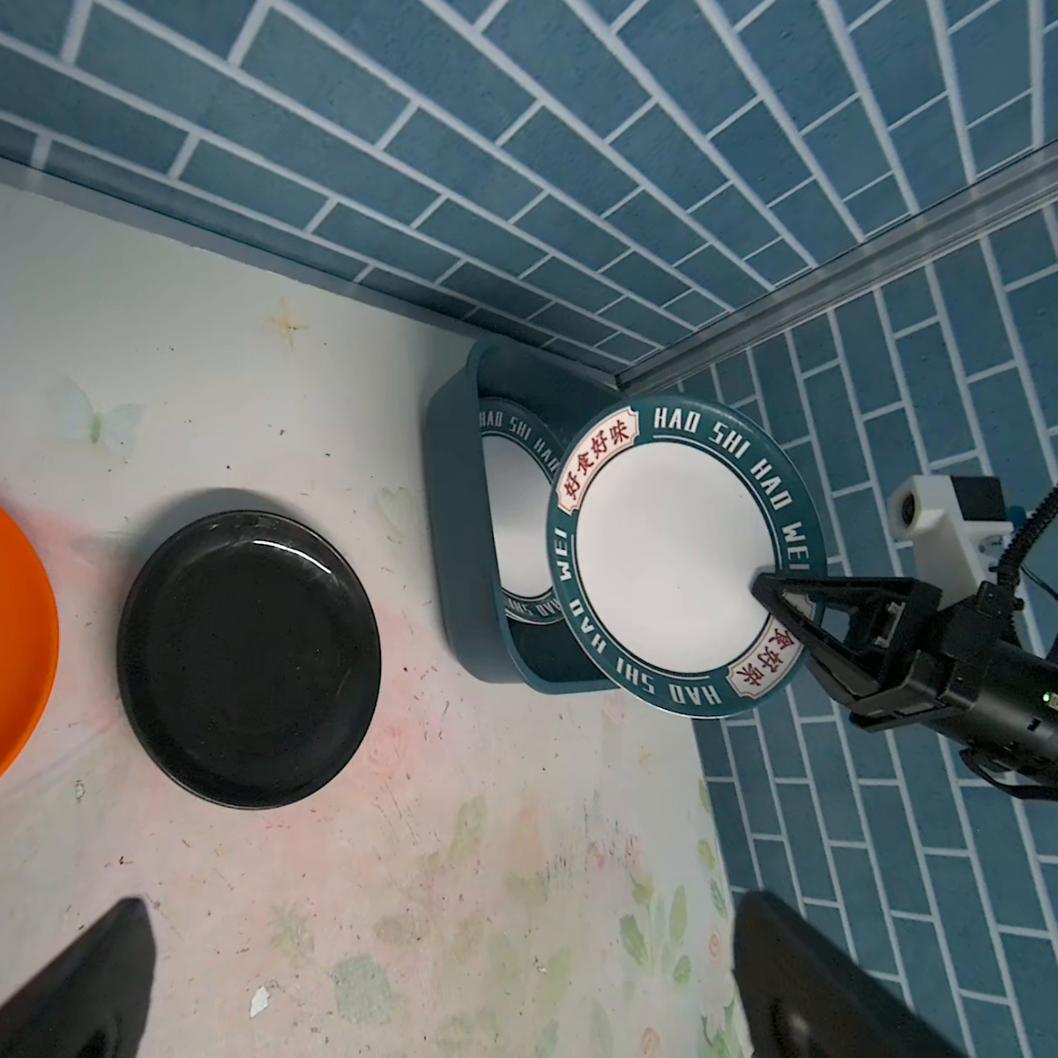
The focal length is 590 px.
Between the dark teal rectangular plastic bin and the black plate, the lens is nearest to the black plate.
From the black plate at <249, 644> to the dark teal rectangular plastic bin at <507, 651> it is 156 millimetres.
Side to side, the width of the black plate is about 146 millimetres.
